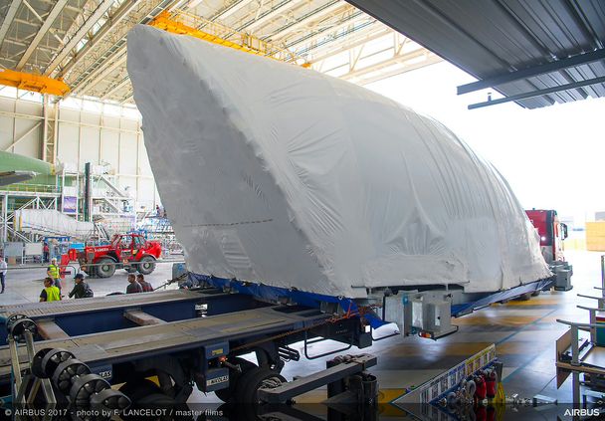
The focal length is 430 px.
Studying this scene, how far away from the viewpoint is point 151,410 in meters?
3.88

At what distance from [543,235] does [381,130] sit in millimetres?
10043

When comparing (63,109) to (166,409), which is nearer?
(166,409)

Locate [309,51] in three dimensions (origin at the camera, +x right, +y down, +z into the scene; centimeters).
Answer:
(51, -1078, 2902)

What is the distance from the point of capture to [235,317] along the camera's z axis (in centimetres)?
487

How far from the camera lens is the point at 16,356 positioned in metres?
3.04

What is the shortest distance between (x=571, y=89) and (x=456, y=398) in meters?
7.64

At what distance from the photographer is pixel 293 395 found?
3293 millimetres

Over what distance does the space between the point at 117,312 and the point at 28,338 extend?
2172mm

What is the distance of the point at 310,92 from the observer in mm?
5180

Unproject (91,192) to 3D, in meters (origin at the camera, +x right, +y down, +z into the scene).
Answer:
(-16.96, -1.44, 34.38)

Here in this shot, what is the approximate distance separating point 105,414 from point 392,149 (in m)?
4.18

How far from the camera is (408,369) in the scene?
726 centimetres

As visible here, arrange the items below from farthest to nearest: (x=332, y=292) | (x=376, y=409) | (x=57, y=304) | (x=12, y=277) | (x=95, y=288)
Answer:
(x=12, y=277) → (x=95, y=288) → (x=57, y=304) → (x=332, y=292) → (x=376, y=409)

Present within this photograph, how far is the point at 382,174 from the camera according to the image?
16.9ft

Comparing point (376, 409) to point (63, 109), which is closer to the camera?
point (376, 409)

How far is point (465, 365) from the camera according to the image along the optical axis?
186 inches

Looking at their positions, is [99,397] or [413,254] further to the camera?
[413,254]

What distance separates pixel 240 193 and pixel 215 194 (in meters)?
0.60

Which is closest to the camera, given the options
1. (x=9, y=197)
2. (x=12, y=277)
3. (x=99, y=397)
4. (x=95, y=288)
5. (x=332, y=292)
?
(x=99, y=397)

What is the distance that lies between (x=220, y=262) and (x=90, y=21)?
22.0 metres

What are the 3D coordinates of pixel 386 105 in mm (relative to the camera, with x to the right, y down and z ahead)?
(1173, -1458, 5980)

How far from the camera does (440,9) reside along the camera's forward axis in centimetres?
631
